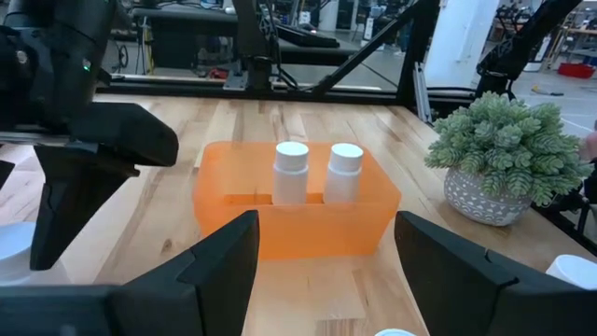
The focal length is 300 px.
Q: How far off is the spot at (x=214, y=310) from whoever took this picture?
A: 6.5 cm from the camera.
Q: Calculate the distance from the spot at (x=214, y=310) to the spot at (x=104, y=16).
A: approx 22.0 cm
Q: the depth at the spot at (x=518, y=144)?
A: The camera is 30.6 cm from the spot at (x=518, y=144).
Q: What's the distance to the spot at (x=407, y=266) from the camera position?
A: The depth is 9.5 cm.
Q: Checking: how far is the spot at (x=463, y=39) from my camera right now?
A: Somewhere near 311.9 cm.
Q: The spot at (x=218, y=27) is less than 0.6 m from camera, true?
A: No.
